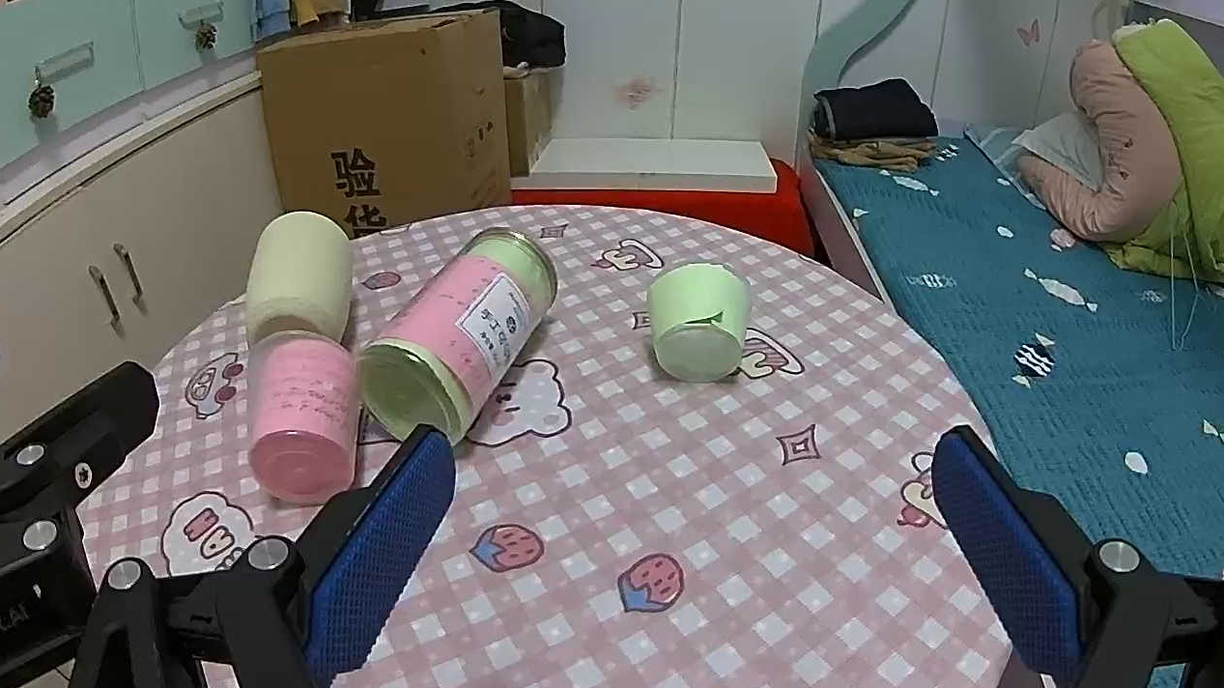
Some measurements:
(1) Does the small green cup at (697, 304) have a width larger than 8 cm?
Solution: no
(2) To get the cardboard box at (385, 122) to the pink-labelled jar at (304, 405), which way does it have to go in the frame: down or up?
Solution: down
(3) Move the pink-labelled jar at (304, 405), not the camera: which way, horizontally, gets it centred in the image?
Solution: right
